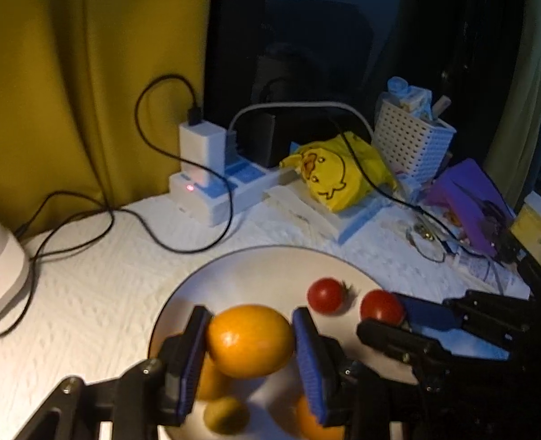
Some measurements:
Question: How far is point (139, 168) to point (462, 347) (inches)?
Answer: That's roughly 14.4 inches.

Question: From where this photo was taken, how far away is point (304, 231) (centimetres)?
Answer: Estimated at 27.5 centimetres.

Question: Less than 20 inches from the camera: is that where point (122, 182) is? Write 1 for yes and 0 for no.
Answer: 1

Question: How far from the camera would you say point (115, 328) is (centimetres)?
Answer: Somewhere near 16.3 centimetres.

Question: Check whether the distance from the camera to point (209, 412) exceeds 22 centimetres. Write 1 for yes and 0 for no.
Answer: 0

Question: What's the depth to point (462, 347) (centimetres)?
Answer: That's 19.3 centimetres.

